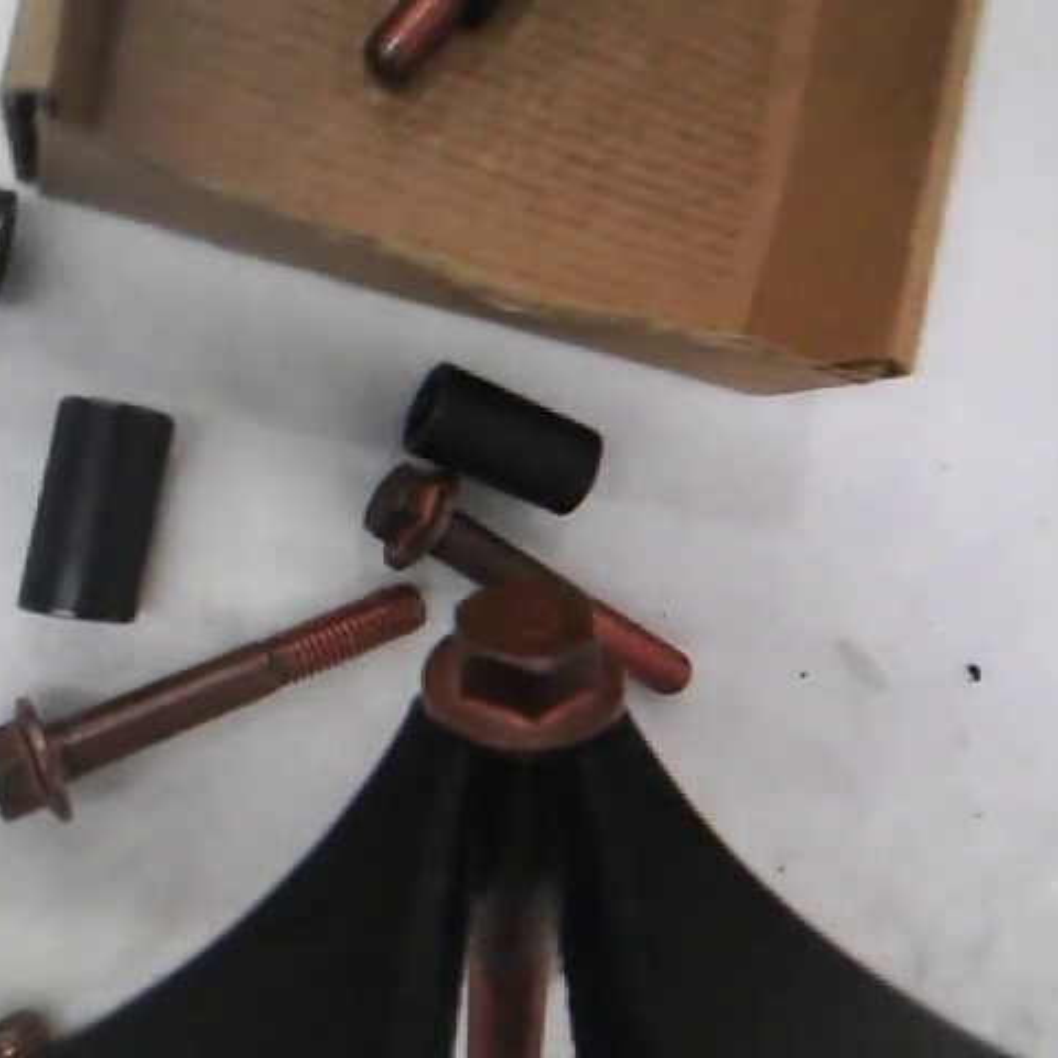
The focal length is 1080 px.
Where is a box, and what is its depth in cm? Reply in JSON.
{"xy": [684, 186], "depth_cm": 22.2}
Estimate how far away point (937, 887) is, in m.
0.247
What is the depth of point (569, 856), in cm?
10.4
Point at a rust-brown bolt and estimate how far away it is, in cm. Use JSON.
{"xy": [31, 761], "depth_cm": 16.5}
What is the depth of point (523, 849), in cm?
10.5
